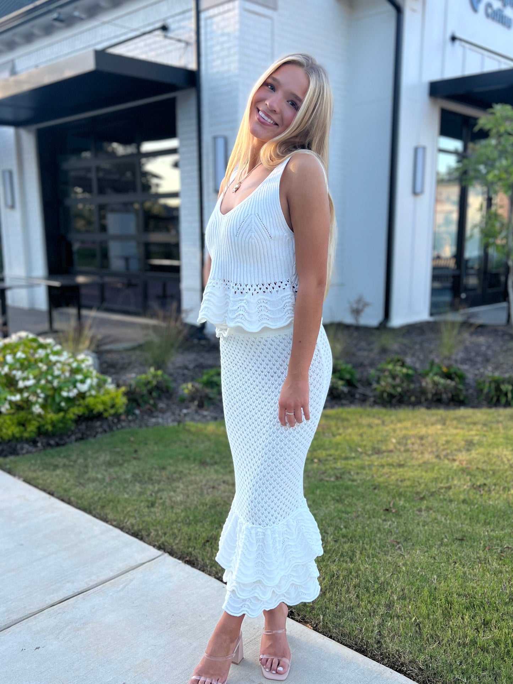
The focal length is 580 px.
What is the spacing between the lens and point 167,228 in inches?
332

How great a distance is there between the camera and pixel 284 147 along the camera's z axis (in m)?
1.77

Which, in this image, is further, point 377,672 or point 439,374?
point 439,374

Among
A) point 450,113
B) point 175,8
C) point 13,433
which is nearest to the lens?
point 13,433

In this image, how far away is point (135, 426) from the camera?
14.9ft

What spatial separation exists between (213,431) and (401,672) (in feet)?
8.45

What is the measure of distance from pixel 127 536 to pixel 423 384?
327cm

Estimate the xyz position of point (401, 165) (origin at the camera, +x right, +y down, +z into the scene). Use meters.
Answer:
(2.04, -2.48, 8.11)

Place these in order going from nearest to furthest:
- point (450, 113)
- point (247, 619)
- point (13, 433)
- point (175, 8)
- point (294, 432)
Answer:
point (294, 432) < point (247, 619) < point (13, 433) < point (175, 8) < point (450, 113)

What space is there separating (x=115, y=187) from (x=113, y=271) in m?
1.36

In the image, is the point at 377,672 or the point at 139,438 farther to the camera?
the point at 139,438

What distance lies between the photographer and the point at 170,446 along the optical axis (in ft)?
13.2

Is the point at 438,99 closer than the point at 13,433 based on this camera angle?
No

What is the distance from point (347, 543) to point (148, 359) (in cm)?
354

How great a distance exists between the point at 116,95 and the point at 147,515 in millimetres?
6484

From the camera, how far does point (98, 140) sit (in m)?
9.43

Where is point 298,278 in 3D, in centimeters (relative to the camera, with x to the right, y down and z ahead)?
(13, -19, 175)

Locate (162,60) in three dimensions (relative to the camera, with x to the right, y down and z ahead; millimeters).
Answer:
(-1273, -3805, 7809)

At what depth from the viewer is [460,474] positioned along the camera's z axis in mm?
3479

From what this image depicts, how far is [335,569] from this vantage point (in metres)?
2.49

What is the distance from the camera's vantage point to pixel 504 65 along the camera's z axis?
10297mm

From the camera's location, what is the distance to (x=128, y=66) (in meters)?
6.49

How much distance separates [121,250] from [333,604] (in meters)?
7.95
